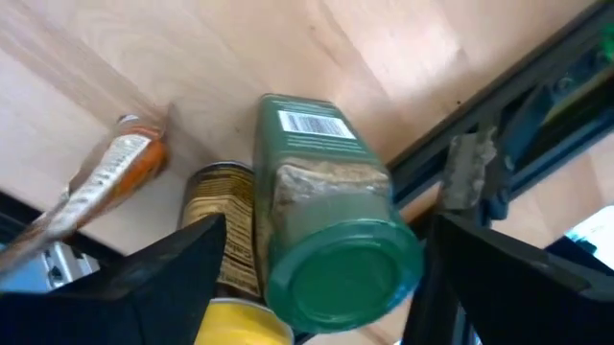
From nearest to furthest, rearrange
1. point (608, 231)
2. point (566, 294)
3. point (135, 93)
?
point (566, 294) < point (135, 93) < point (608, 231)

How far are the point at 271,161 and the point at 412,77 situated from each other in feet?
0.358

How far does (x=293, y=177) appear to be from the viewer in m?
0.091

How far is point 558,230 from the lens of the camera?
10.52 inches

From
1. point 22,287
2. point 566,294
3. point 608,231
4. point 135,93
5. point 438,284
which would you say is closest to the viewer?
point 566,294

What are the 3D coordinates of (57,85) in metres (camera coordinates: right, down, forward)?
(-0.113, -0.040, 0.141)

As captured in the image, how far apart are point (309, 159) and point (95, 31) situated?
0.113 metres

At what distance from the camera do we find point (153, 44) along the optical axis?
139 mm

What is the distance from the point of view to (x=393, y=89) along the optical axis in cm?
17.2

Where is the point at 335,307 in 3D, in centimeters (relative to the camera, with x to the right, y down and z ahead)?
(0.9, 3.9, 9.0)

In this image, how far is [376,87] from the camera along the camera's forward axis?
0.555 feet

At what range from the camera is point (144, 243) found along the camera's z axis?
0.194 m

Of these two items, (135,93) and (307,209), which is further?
(135,93)

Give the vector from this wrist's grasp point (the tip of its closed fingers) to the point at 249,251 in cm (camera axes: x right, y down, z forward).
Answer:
(-3.2, 1.3, 1.5)

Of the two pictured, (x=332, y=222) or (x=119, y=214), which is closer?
(x=332, y=222)

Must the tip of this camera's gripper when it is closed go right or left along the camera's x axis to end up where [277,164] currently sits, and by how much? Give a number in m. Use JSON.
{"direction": "left", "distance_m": 0.019}

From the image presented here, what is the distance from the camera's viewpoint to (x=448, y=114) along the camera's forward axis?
7.32 inches

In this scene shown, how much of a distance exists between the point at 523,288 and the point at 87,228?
0.688ft

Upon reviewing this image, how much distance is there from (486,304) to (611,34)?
6.58 inches

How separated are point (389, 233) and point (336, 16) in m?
0.112

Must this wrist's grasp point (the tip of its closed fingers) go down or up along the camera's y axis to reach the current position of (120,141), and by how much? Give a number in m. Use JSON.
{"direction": "up", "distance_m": 0.030}

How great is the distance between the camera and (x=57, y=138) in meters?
0.153

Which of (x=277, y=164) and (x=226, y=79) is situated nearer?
(x=277, y=164)

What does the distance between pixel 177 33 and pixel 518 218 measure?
0.272 m

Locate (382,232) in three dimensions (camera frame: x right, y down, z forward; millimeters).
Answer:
(20, 15, 80)

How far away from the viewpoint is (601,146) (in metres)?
0.223

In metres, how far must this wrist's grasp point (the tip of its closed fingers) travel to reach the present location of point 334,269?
0.028
